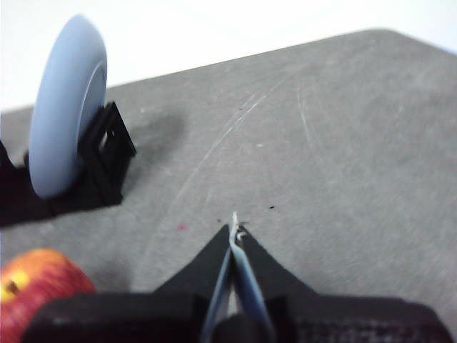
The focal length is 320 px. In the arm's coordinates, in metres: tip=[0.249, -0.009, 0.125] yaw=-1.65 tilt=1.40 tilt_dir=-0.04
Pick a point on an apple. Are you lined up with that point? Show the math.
Apple: pixel (41, 275)
Where the gripper would land if lowered straight down: below the picture
Offset right in the picture: about -0.137 m
Offset up in the picture: about 0.043 m
Picture right, in the arm's axes = (cos(yaw), sin(yaw)) = (cos(-1.65), sin(-1.65)) = (-0.079, -0.997)
Picture up, in the arm's axes = (-sin(yaw), cos(yaw)) = (0.997, -0.079)
Move = offset right * picture right + offset up * picture up = -0.137 * (-0.079, -0.997) + 0.043 * (0.997, -0.079) = (0.054, 0.133) m
Goal = tip + move = (0.249, -0.009) + (0.054, 0.133) = (0.303, 0.124) m
Distance to move = sqrt(0.054^2 + 0.133^2) = 0.144 m
Lined up (within 0.02 m)? 0.144 >= 0.02, so no
